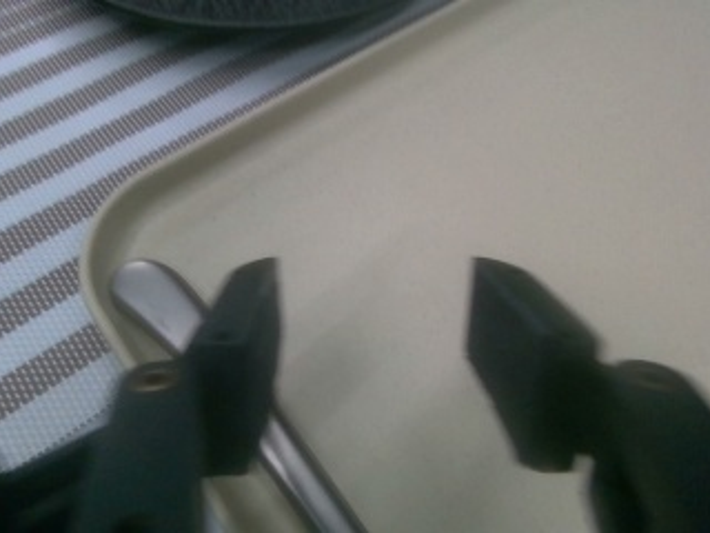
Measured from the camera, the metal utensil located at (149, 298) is 14 centimeters away.
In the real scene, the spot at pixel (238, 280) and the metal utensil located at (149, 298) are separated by 6 centimeters, point to point.
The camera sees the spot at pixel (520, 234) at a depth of 17 centimeters.
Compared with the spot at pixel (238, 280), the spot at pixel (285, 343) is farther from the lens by 5 centimeters.
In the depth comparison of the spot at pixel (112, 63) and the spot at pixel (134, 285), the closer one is the spot at pixel (134, 285).
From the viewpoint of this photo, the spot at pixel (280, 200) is 16 centimeters away.
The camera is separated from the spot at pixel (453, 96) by 19 centimeters.
